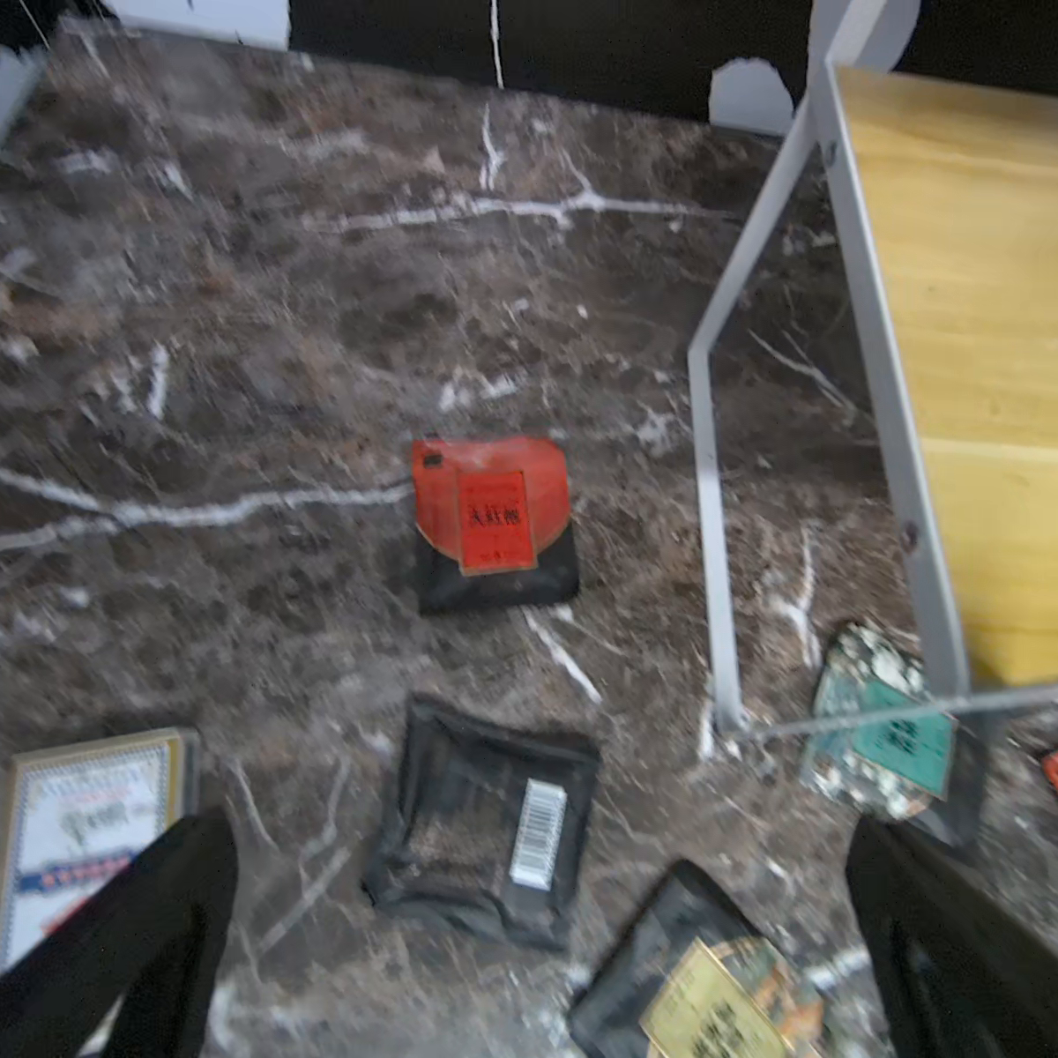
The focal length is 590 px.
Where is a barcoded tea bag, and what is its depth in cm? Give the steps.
Position in the image: (493, 825)
Edge pixels: (381, 796), (585, 850)
Apparent size = sqrt((585 - 381)^2 + (850 - 796)^2) = 211 px
True size ≈ 8.9 cm
Distance from the camera = focal length * true size / apparent size = 590 * 8.9 / 211 = 24.9 cm
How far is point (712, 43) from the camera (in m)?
0.42
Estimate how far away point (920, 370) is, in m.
0.16
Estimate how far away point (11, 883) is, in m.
0.21
